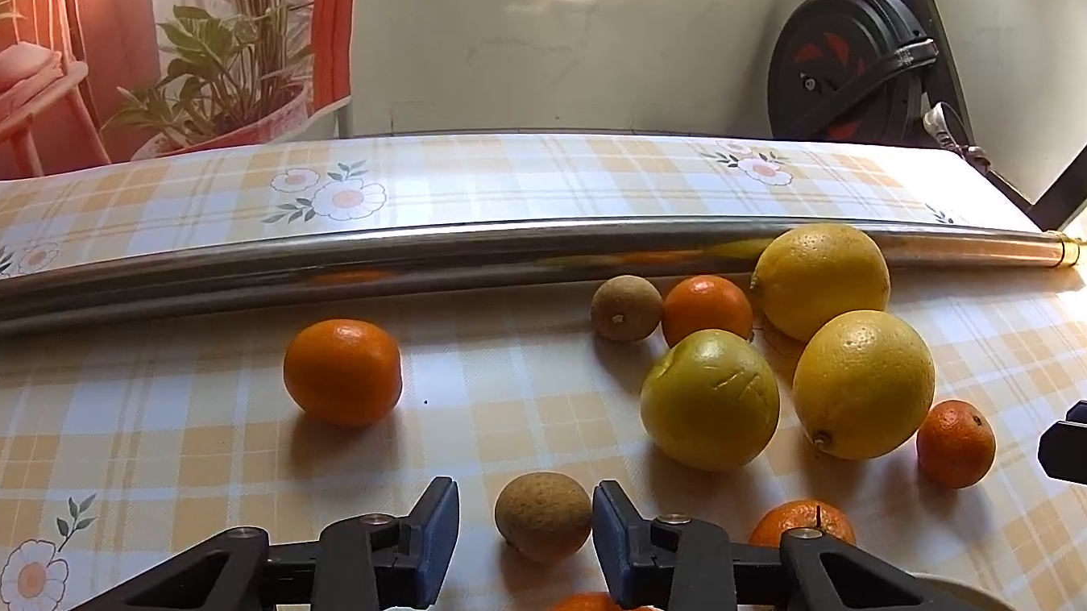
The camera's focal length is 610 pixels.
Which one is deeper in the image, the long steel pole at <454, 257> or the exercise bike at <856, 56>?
exercise bike
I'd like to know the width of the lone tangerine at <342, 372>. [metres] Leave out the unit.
0.040
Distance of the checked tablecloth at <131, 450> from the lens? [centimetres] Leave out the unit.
18.2
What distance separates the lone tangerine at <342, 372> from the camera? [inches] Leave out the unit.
7.3
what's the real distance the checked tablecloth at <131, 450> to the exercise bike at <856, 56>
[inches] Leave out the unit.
51.3
